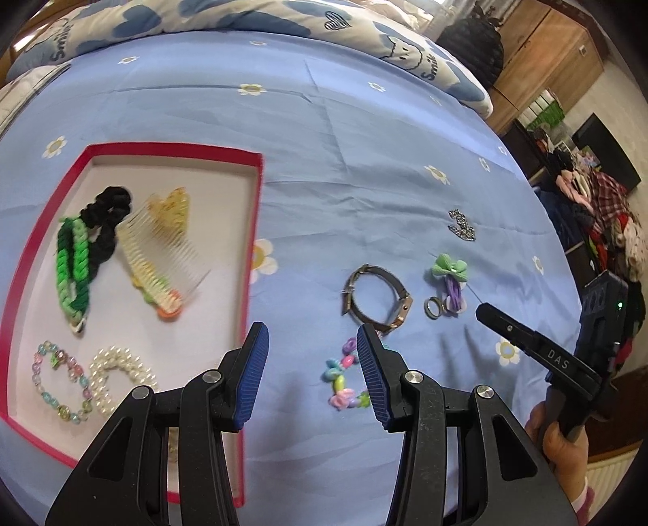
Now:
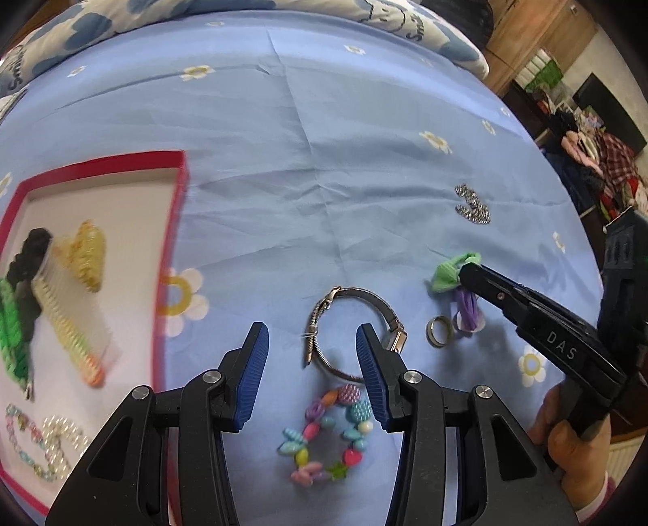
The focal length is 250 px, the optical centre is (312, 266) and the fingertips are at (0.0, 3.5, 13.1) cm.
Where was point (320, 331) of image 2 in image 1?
[355, 290]
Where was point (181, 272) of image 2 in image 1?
[256, 241]
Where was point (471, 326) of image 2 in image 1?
[457, 307]
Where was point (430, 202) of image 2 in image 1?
[430, 219]
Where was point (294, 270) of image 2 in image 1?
[336, 250]
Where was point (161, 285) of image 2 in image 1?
[250, 244]
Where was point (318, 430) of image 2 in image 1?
[353, 362]
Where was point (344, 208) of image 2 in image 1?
[369, 215]
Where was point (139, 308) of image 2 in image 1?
[223, 261]
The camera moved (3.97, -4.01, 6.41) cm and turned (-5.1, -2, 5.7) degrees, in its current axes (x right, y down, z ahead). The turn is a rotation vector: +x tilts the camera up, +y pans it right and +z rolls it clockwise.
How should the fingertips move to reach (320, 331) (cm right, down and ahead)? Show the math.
Same point in image 1: (355, 290)
Lens distortion: small
With the camera's turn undone = (355, 290) rotated by (5.1, 2, -5.7) degrees = (365, 263)
Shift in y = 263 - 331 = -68 px
Pixels from centre = 263 - 266 = -3 px
Depth = (focal length · move down - pixels from centre · move ahead) / shift = (250 · (-4.01) - (-3) · 6.41) / (-68) = (-1002.5 - (-19.23)) / (-68) = -983.27 / (-68) = 14.5 cm
Right of the camera = (x - centre x) · depth / focal length = (320 - 312) · 14.5 / 250 = 0.5 cm
Down from the camera = (y - centre y) · depth / focal length = (331 - 266) · 14.5 / 250 = 3.8 cm
From the fingertips = (right, down, depth) - fingertips = (0.5, 3.8, 14.5) - (0.0, 3.5, 13.1) = (0.5, 0.3, 1.4) cm
Between the fingers? maybe
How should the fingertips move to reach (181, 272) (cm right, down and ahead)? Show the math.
Same point in image 1: (256, 241)
Lens distortion: too large to triangulate
Depth by eye ≈ 14.4 cm
Right of the camera ≈ -8.3 cm
Down from the camera ≈ 0.4 cm
From the fingertips = (right, down, depth) - fingertips = (-8.3, 0.4, 14.4) - (0.0, 3.5, 13.1) = (-8.3, -3.1, 1.3) cm
Between the fingers? no
